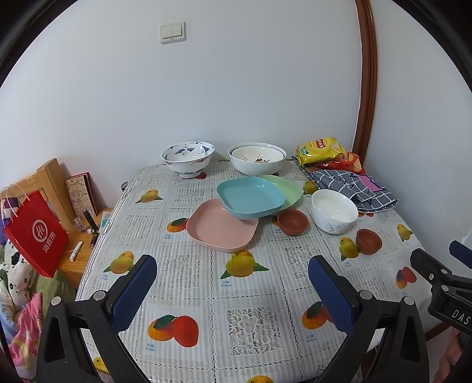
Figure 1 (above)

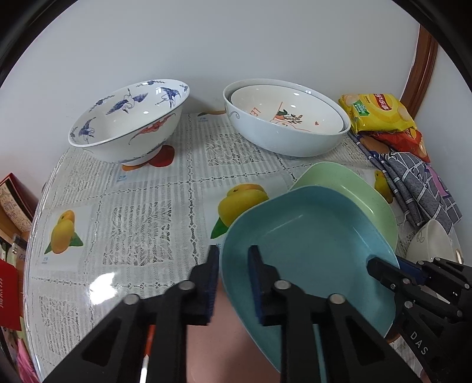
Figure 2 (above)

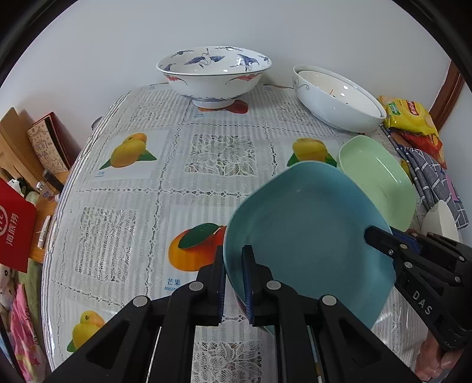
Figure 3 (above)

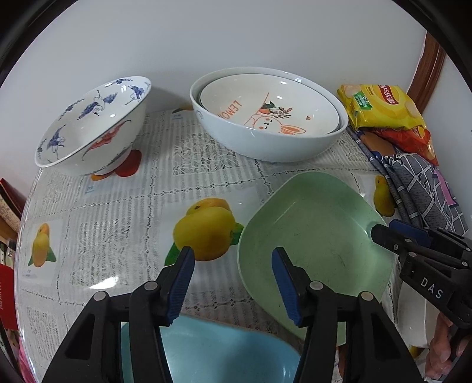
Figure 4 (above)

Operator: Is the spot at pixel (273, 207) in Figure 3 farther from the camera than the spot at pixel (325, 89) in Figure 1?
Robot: Nope.
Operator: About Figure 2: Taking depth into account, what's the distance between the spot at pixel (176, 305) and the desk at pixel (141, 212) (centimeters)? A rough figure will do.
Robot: 15 centimeters.
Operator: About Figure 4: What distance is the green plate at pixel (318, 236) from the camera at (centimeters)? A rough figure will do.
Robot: 16 centimeters.
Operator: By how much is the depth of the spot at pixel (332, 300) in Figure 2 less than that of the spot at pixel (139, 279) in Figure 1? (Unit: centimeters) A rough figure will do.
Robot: 2 centimeters.
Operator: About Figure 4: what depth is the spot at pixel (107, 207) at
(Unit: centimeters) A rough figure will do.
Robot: 17 centimeters.
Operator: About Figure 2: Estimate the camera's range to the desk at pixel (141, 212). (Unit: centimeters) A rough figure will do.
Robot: 19 centimeters.
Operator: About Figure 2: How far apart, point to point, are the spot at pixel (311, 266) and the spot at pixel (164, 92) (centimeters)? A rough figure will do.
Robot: 31 centimeters.
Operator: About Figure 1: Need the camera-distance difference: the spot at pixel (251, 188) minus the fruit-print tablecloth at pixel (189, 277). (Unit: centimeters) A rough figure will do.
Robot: 15 centimeters.
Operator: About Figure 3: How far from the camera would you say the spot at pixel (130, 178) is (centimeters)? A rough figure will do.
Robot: 19 centimeters.
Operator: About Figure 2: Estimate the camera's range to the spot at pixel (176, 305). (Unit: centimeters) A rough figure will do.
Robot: 6 centimeters.
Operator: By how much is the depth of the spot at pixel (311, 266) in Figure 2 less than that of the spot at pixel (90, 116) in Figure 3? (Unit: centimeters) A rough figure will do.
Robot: 22 centimeters.
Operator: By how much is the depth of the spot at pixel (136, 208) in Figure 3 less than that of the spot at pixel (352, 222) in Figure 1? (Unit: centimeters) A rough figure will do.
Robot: 15 centimeters.
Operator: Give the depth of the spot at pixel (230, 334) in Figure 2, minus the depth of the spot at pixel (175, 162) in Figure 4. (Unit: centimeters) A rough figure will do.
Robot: -9 centimeters.
